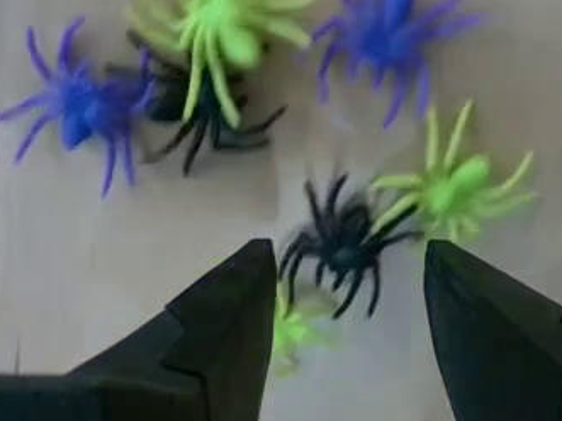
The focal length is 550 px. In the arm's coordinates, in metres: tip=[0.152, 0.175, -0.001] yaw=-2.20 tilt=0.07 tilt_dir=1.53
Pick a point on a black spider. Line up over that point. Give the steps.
Black spider: at (337, 238)
Going straight down, the gripper lands at: (355, 241)
Error right in the picture: about -0.004 m
Error up in the picture: about 0.001 m
Picture right, in the arm's axes = (cos(yaw), sin(yaw)) = (cos(-2.20), sin(-2.20)) = (-0.589, -0.808)
Picture up, in the arm's axes = (-sin(yaw), cos(yaw)) = (0.808, -0.589)
Move = error right * picture right + error up * picture up = -0.004 * (-0.589, -0.808) + 0.001 * (0.808, -0.589) = (0.003, 0.003) m
Target = tip + move = (0.152, 0.175) + (0.003, 0.003) = (0.155, 0.178) m
Distance to move = sqrt(0.003^2 + 0.003^2) = 0.004 m
Already lined up (within 0.02 m)? 0.004 < 0.02, so yes
